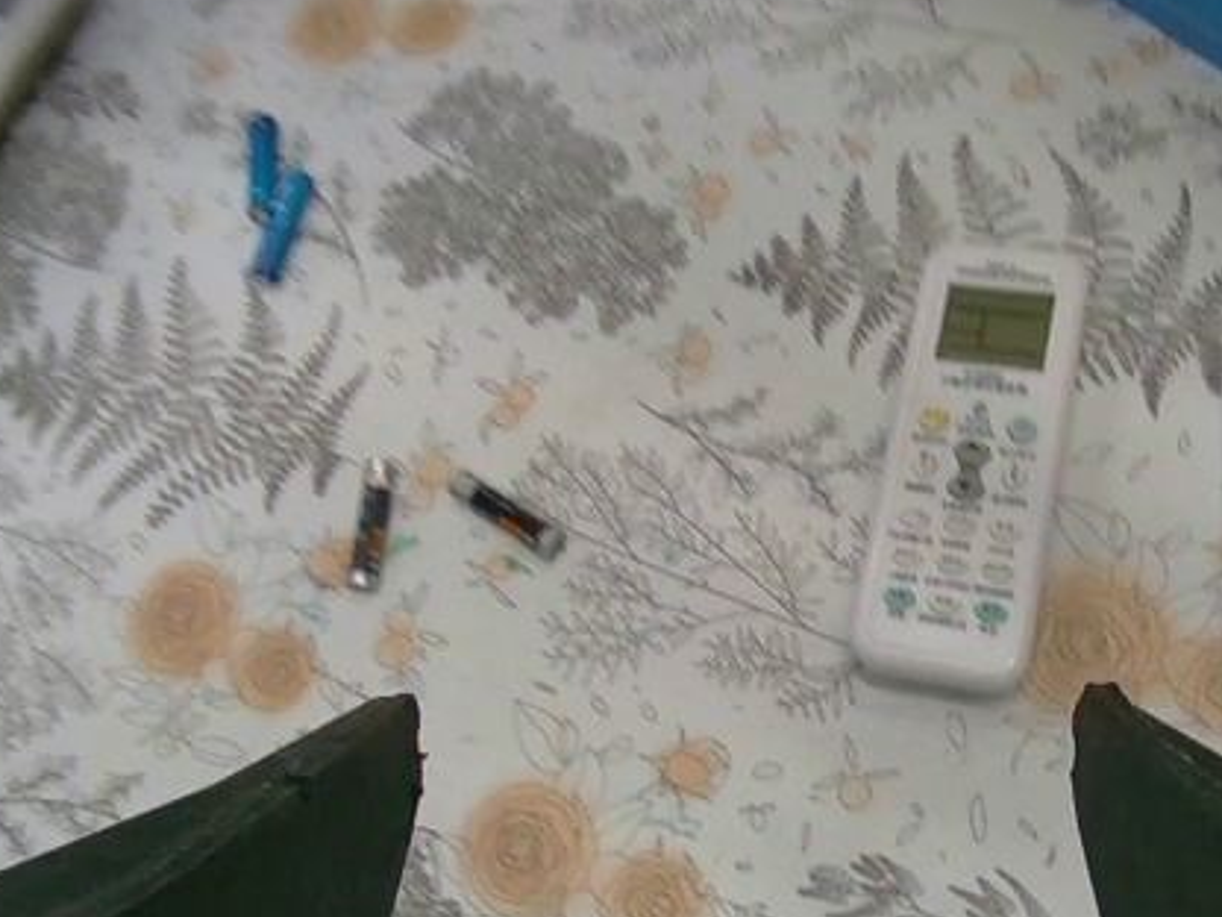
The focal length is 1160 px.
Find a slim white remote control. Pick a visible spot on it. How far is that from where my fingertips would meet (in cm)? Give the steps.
Where the fingertips would meet: pixel (745, 726), depth ≈ 14.9 cm
Slim white remote control: pixel (953, 565), depth ≈ 31.4 cm
Ahead = object depth - fingertip depth = 31.4 - 14.9 = 16.5 cm
Right of the fingertips ≈ 5.5 cm
Down from the fingertips ≈ -2.2 cm
Straight-line distance = sqrt(ahead^2 + right^2 + down^2) = sqrt(16.5^2 + 5.5^2 + (-2.2)^2) = 17.5 cm
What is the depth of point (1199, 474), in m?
0.331
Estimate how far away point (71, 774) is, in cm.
37.3
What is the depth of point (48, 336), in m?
0.427
